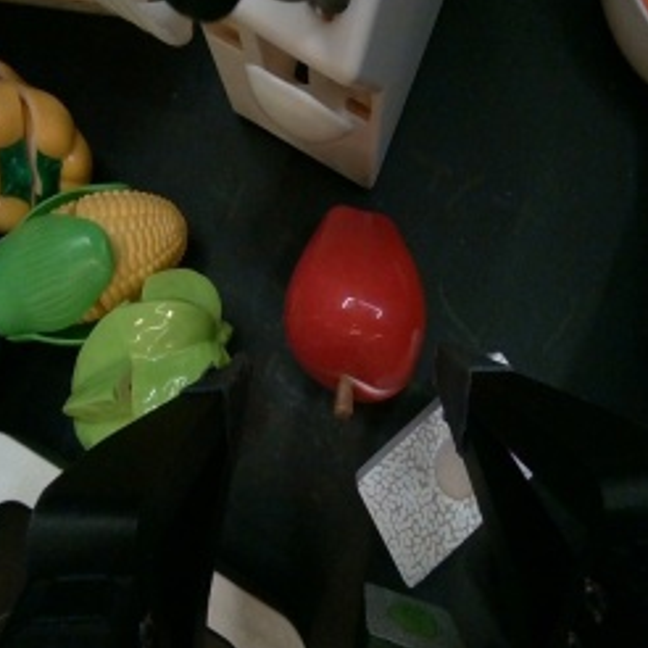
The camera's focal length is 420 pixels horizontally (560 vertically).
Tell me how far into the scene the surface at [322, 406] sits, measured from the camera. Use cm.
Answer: Its depth is about 19.3cm.
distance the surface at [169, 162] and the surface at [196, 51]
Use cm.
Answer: It's about 4.6cm.
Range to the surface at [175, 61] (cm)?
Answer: Estimated at 21.4cm.
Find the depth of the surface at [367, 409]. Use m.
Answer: The surface at [367, 409] sits about 0.191m away.
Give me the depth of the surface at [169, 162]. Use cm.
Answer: 21.0cm.
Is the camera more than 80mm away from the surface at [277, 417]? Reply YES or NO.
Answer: YES.
